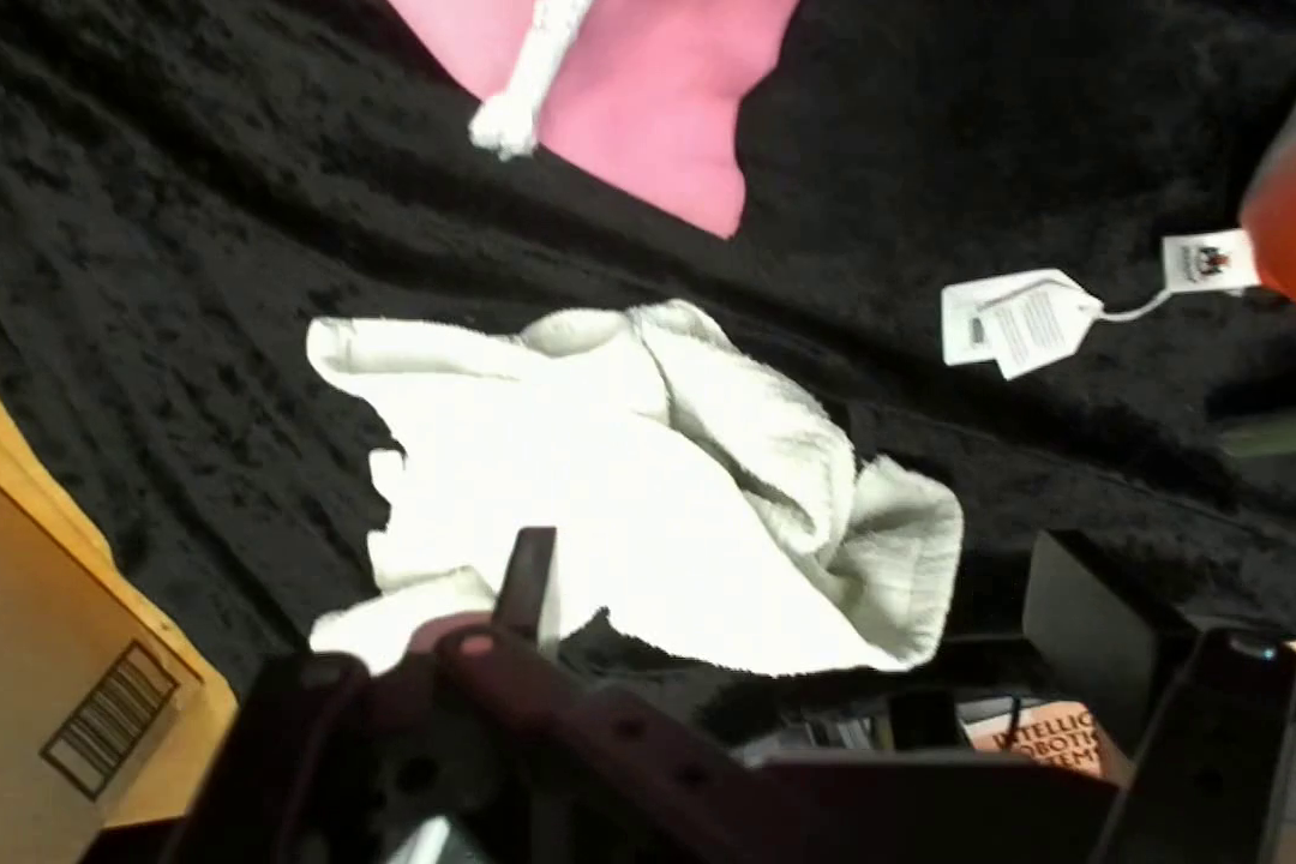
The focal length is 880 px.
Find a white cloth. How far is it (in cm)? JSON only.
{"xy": [605, 480], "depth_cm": 33.2}
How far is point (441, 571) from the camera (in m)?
0.391
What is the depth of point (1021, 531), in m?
0.371
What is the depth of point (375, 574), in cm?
41.3
